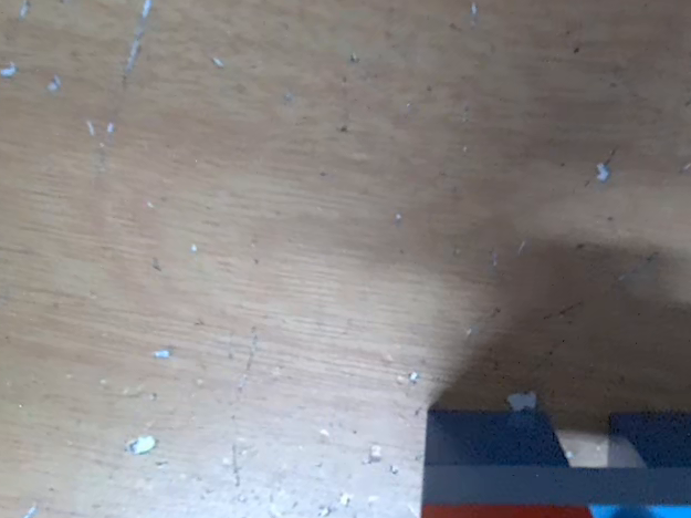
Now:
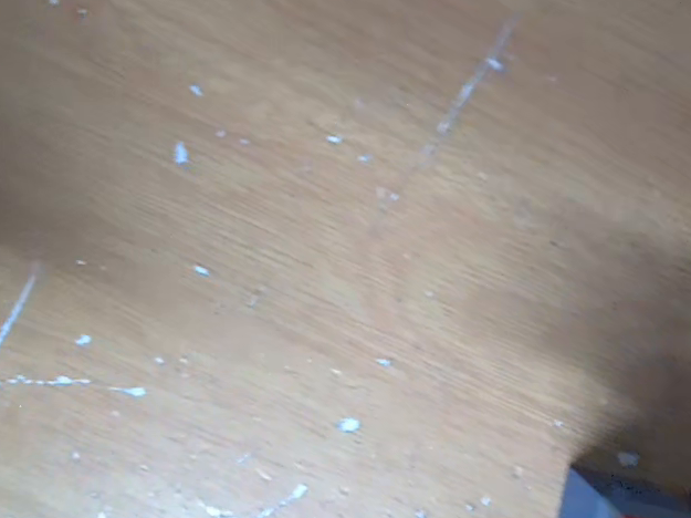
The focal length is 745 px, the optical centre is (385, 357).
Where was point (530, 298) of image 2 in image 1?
[330, 216]
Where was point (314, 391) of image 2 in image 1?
[87, 412]
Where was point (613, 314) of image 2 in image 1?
[452, 207]
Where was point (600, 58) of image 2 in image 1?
out of view
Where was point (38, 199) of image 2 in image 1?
out of view
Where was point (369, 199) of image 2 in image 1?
[79, 141]
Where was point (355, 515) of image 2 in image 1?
out of view
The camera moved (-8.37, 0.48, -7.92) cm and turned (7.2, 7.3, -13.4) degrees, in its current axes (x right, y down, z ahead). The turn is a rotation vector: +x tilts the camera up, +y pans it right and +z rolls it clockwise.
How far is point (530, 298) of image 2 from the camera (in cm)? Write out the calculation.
Match in image 1: (330, 216)
Lens distortion: small, but non-square pixels can throw off triangulation
Depth by eye ~ 26.6 cm
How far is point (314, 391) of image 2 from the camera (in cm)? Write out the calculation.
Match in image 1: (87, 412)
Lens distortion: small
Corrected for the turn = (87, 412) rotated by (-7.2, -7.3, 13.4) degrees = (-50, 425)
Shift in x = -50 - 314 = -364 px
Pixels from centre = -50 - 385 = -435 px
Depth = (focal length * move right - pixels from centre * move ahead) / shift = (745 * (-8.37) - (-435) * (-7.92)) / (-364) = (-6235.65 - 3445.2) / (-364) = -9680.85 / (-364) = 26.6 cm
